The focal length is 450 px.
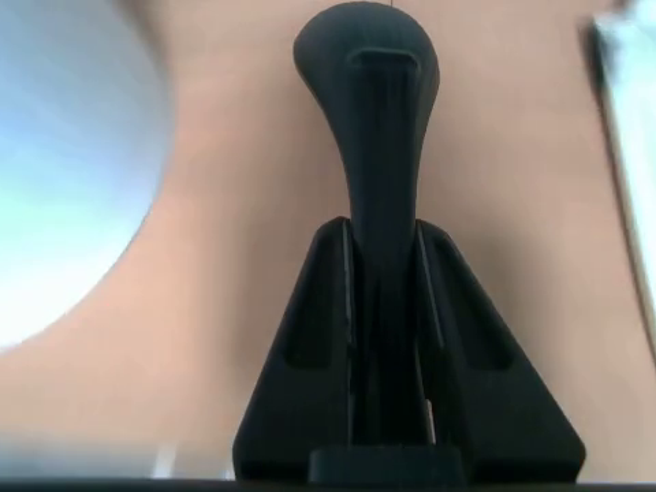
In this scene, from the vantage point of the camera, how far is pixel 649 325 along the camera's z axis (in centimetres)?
16.2

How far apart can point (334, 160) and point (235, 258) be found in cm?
6.2

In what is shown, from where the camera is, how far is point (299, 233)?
0.197 m

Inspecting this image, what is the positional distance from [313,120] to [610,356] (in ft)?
0.518

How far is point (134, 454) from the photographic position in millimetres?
185

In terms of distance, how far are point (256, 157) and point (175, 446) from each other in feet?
0.418

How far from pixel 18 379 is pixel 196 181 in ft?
0.382

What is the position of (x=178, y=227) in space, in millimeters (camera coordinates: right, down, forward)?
(-66, -8, 201)

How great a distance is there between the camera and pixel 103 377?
0.637 feet

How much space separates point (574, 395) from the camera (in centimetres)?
16.2

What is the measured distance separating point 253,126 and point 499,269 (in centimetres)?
12.8

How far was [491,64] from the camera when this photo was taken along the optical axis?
0.221m

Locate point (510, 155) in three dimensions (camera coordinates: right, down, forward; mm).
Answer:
(84, -42, 201)

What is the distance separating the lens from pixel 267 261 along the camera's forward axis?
0.198 m

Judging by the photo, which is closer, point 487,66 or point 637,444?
point 637,444

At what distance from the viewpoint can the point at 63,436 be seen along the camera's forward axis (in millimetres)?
191

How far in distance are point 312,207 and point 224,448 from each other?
10.5 centimetres

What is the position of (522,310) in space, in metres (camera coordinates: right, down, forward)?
(0.079, 0.026, 0.176)

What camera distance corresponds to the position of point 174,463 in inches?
7.13
